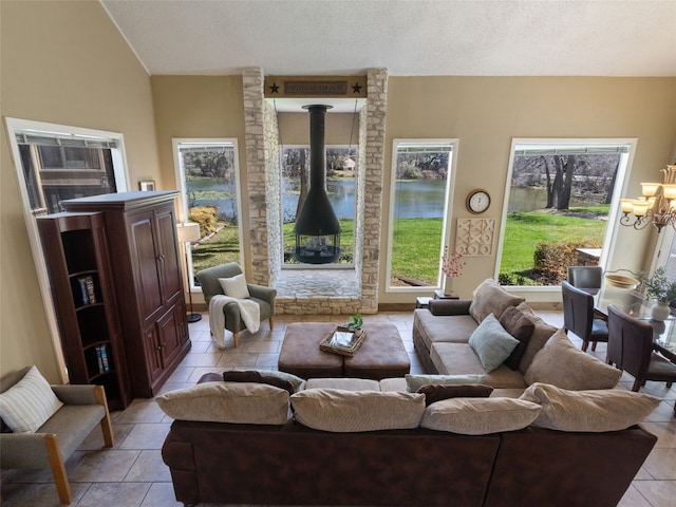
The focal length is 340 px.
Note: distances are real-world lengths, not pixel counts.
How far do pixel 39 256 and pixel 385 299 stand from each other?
4.46 meters

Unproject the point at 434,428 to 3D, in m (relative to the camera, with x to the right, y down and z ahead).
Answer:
(0.60, 1.08, 2.11)

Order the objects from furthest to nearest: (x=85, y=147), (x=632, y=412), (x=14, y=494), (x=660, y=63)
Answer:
1. (x=660, y=63)
2. (x=85, y=147)
3. (x=14, y=494)
4. (x=632, y=412)

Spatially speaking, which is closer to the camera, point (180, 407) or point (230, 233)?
point (180, 407)

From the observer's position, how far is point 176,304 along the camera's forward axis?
4.15 metres

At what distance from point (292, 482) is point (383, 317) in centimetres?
347

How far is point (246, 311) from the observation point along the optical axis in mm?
4516

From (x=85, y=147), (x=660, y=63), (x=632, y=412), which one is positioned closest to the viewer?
(x=632, y=412)

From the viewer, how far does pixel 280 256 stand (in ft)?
22.7

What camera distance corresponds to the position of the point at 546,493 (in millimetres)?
2230

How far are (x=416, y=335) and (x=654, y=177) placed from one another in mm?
4585

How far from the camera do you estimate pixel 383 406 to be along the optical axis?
2.09 m

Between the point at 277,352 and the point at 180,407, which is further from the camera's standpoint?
the point at 277,352

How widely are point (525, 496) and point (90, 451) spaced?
3389 millimetres

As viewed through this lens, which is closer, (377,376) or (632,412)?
(632,412)

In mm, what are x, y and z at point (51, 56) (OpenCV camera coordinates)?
(-2595, -1783, 3084)

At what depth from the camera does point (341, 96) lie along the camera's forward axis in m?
4.95

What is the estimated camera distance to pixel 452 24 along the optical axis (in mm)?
4074

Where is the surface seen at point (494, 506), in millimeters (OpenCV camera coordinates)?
(1061, 1711, 2305)

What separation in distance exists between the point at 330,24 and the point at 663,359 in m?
5.10

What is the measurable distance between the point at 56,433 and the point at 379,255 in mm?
4266

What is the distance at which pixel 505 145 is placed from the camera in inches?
204

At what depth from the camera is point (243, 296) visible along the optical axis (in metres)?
4.91
